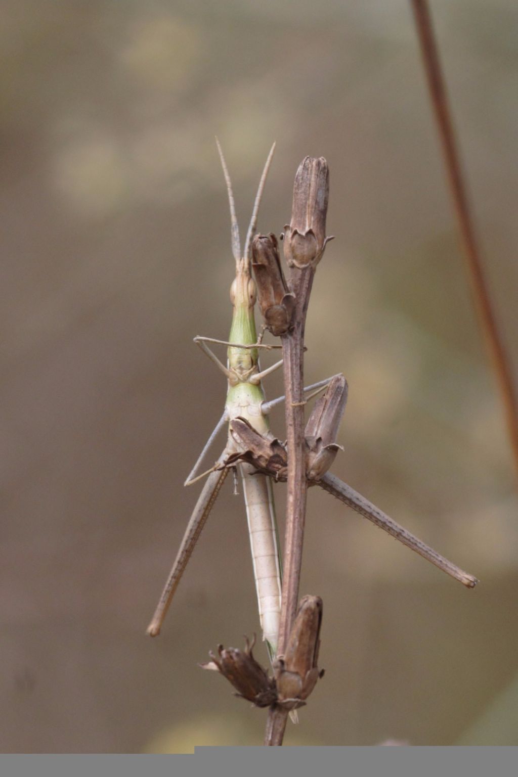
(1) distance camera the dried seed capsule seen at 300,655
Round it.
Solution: 11 cm
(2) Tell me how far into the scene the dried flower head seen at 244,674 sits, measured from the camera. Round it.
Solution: 11 cm
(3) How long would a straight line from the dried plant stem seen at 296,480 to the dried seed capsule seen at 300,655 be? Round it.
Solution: 2 cm
